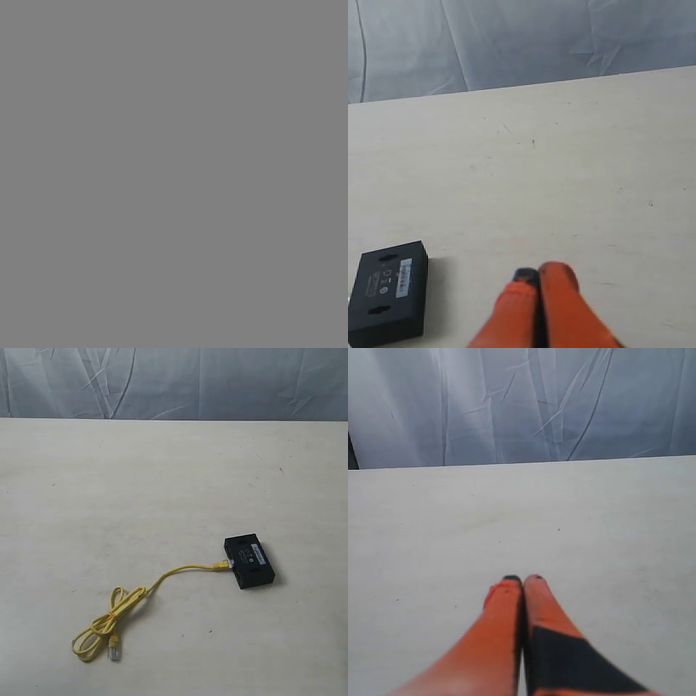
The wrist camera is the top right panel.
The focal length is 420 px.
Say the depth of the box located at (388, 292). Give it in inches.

About 13.0 inches from the camera.

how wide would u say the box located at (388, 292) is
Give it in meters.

Probably around 0.058 meters.

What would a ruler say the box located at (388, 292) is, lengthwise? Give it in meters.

I'd guess 0.085 meters.

